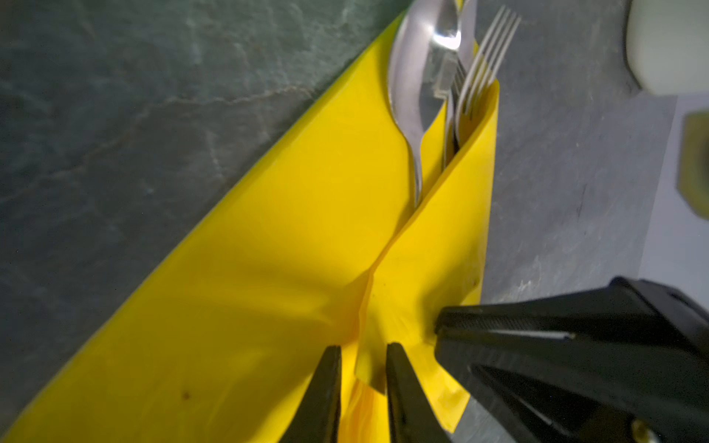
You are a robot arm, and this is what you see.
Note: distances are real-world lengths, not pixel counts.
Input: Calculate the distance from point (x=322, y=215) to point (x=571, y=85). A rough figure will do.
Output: 0.22 metres
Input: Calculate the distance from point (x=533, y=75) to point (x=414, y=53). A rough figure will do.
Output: 0.12 metres
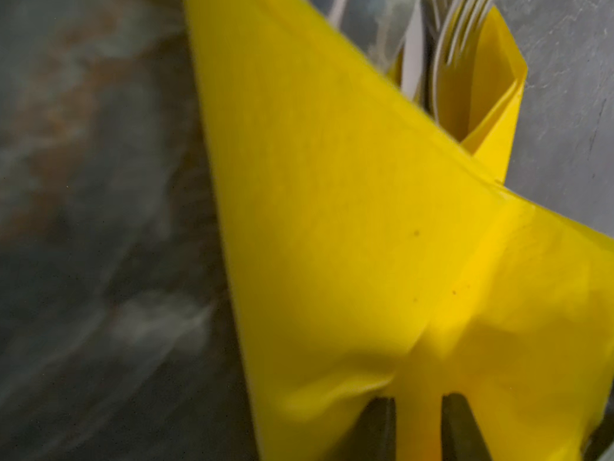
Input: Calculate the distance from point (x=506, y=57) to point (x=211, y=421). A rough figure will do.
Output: 0.09 metres
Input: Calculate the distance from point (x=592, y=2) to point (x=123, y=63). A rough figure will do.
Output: 0.18 metres
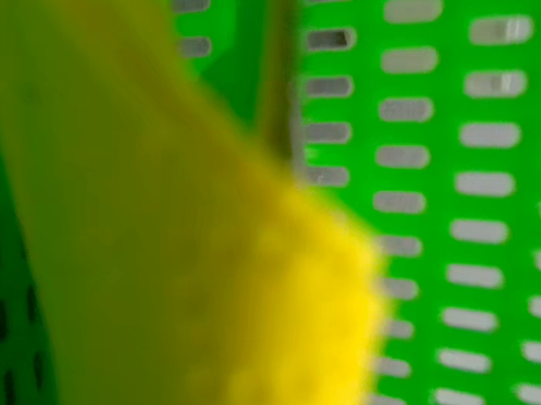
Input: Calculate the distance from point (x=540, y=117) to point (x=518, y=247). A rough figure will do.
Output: 0.02 metres
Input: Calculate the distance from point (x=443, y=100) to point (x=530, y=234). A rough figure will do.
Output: 0.02 metres
